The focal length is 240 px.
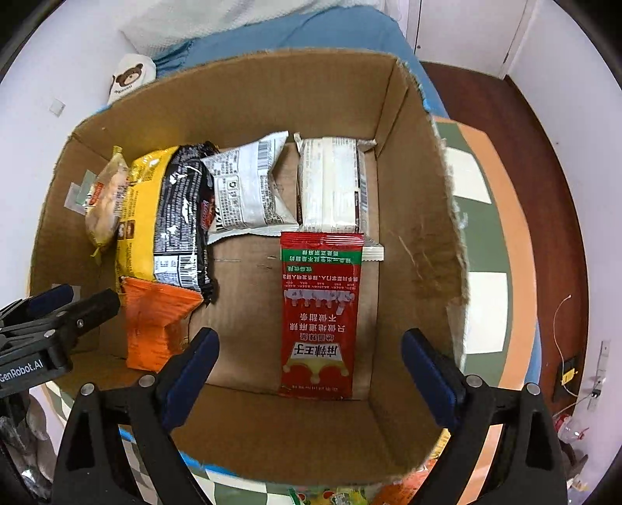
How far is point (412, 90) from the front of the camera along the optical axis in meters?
0.10

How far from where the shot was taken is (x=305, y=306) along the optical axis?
17.2cm

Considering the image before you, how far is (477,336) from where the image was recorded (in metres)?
0.17

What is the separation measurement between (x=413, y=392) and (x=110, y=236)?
0.911 ft

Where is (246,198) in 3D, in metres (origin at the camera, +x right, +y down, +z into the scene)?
(-0.048, -0.049, 0.172)

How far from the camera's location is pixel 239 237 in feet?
0.67

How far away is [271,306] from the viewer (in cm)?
19.3

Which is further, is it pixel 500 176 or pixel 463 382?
pixel 500 176

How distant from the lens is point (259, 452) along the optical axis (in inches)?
3.95

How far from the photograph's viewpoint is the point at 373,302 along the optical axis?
18.7 centimetres

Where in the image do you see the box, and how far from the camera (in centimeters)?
[416, 241], 13.0 centimeters

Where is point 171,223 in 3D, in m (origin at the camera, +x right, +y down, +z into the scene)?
(-0.117, -0.034, 0.177)

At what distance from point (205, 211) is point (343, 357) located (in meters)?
0.17

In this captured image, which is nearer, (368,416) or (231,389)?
(368,416)

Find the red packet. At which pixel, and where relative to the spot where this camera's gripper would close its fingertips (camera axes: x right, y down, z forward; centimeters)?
[321,311], offset (0.7, -0.2, 4.2)

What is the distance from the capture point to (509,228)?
179 mm

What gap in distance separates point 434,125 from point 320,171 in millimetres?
95

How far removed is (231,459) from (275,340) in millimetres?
107

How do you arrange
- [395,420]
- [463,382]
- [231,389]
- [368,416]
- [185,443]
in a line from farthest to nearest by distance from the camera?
[231,389] → [368,416] → [395,420] → [185,443] → [463,382]
